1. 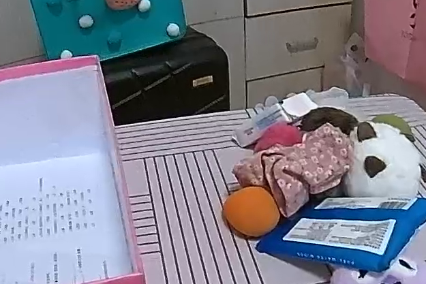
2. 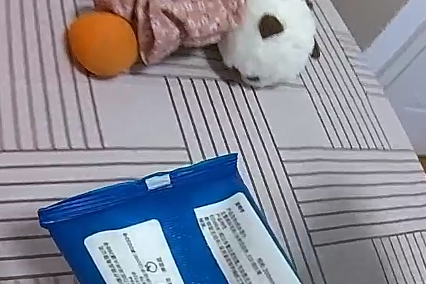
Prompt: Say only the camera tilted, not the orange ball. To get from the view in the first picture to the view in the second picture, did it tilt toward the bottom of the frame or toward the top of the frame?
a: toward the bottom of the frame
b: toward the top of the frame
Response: a: toward the bottom of the frame

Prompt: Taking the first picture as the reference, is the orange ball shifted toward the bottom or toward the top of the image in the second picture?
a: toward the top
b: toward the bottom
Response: a: toward the top

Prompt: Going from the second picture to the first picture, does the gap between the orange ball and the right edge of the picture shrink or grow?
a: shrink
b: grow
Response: a: shrink

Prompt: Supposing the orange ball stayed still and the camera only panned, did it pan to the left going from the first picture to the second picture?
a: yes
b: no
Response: b: no

